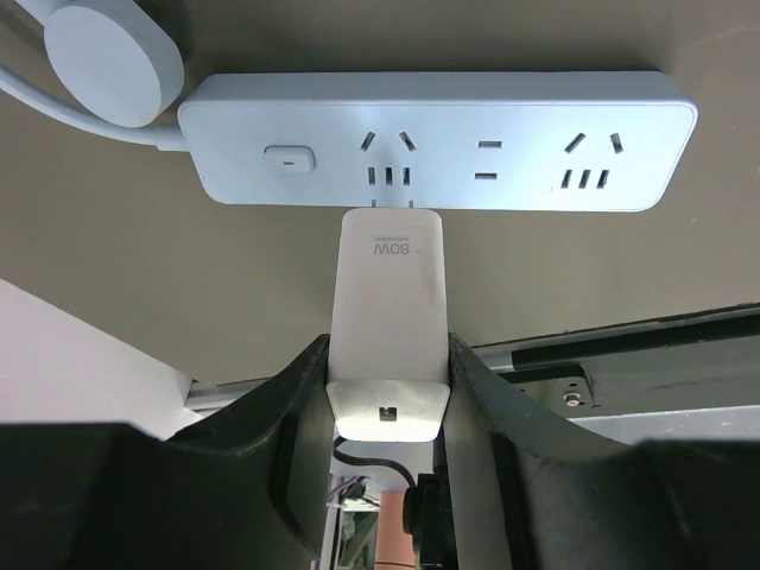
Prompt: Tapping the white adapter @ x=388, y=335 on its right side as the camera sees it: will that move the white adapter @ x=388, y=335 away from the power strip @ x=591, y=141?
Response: yes

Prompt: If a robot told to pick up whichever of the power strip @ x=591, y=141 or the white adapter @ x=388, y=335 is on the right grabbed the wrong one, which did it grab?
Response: the white adapter

